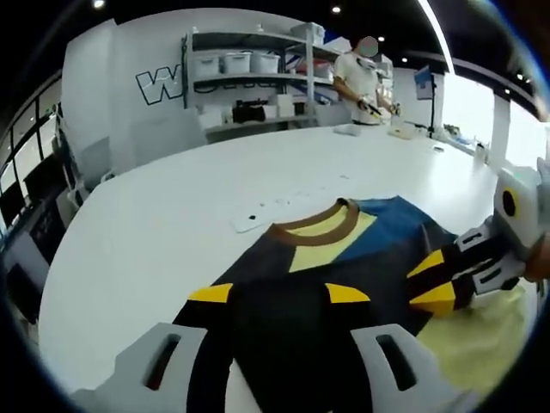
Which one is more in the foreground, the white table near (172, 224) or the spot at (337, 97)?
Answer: white table near (172, 224)
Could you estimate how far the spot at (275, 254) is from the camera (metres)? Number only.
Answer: 0.20
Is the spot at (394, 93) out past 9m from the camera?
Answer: no
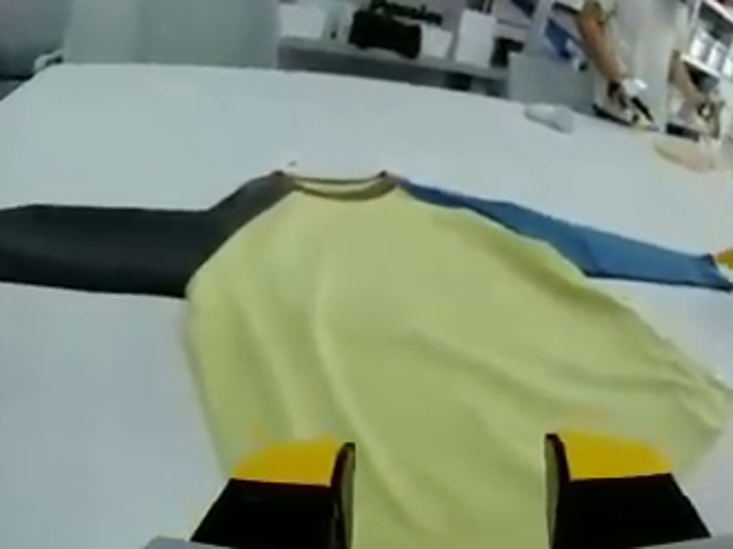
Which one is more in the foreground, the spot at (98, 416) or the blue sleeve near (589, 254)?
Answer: spot at (98, 416)
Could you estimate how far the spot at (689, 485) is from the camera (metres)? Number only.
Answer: 0.22
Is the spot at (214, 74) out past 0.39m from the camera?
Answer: yes
